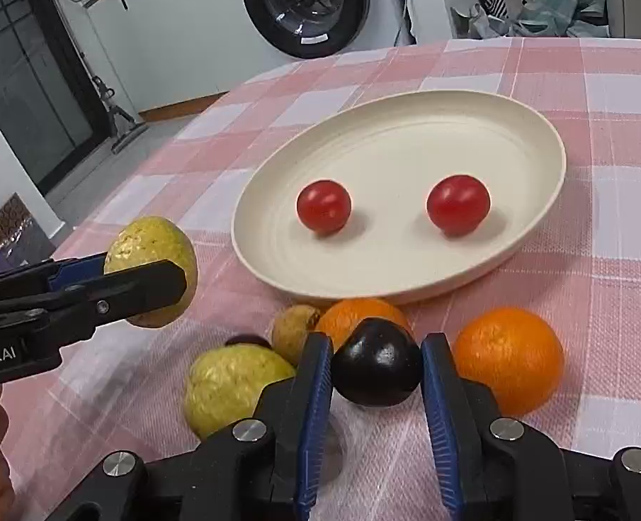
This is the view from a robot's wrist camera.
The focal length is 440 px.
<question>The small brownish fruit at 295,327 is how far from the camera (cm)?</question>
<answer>roughly 18.4 cm</answer>
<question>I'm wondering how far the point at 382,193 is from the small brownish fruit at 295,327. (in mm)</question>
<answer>roughly 116 mm</answer>
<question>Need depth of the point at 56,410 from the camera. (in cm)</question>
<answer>roughly 23.6 cm</answer>
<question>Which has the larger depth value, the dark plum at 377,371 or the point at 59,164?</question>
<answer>the point at 59,164</answer>
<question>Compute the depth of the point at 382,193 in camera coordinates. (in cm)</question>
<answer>roughly 26.4 cm</answer>
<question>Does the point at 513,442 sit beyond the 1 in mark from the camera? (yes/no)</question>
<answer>yes</answer>
